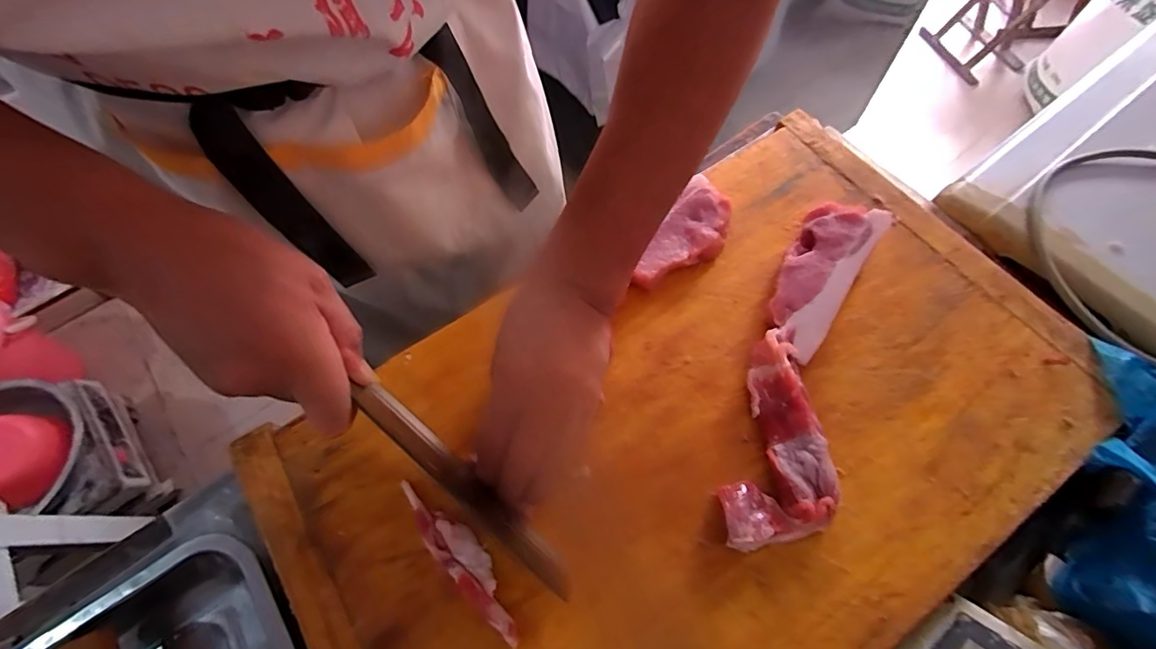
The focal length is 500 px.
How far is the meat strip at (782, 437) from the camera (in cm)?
35.2
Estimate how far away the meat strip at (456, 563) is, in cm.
32.8
